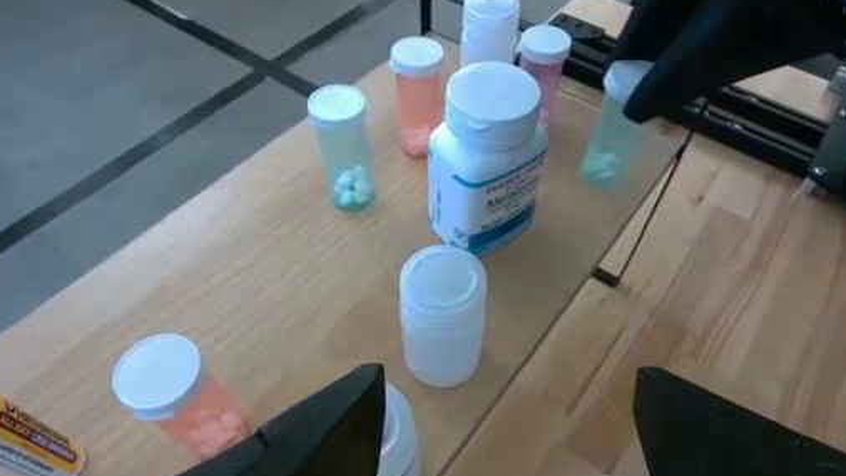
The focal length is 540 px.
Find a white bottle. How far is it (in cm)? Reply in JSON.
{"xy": [489, 142], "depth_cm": 22.2}
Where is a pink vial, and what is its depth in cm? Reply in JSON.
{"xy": [164, 386], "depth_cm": 16.8}
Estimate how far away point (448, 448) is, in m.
0.224
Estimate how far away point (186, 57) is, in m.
1.943
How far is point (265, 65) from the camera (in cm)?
193.2
